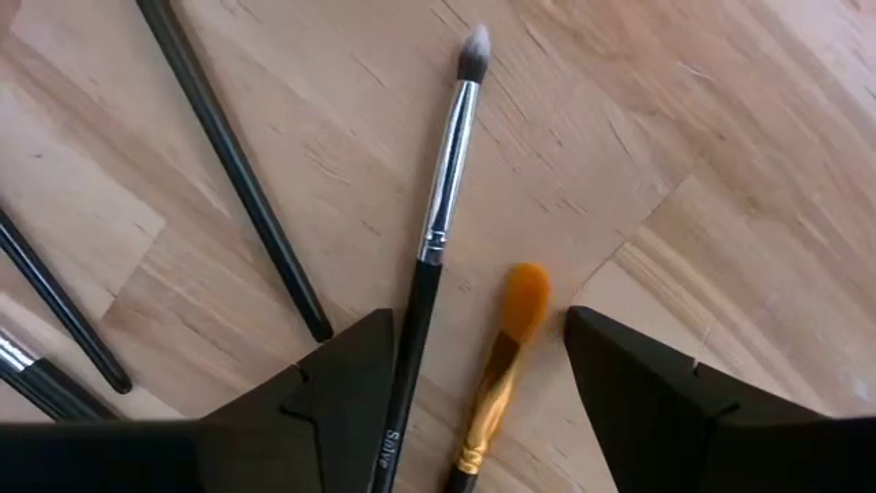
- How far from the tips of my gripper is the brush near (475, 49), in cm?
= 6.3
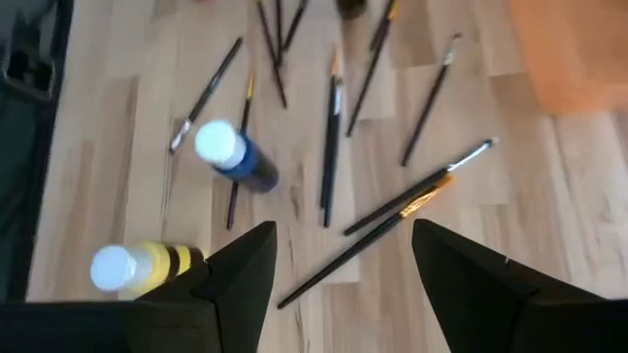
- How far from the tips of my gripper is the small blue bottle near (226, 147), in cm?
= 12.1
